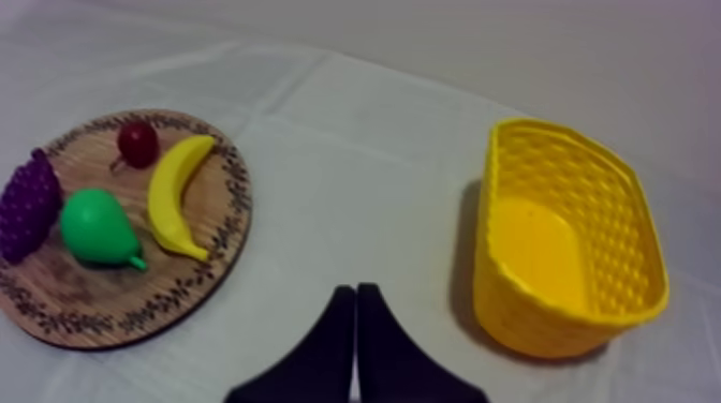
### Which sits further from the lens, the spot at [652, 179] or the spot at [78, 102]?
spot at [652, 179]

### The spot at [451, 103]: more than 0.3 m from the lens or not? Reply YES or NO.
YES

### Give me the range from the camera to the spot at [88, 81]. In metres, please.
0.498

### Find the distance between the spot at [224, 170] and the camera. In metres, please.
0.416

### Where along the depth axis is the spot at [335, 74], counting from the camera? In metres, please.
0.580

